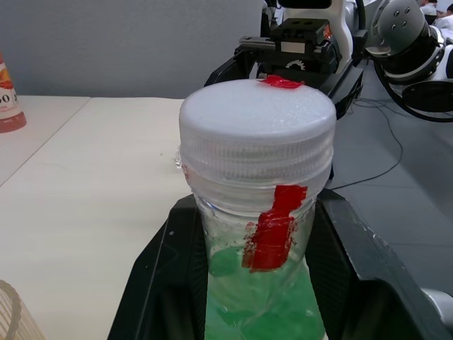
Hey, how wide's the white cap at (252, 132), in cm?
Roughly 3.4 cm.

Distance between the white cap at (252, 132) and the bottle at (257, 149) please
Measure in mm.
Roughly 3 mm.

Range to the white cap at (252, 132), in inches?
Roughly 2.2 in.

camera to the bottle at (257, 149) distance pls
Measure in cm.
Roughly 5.5 cm.

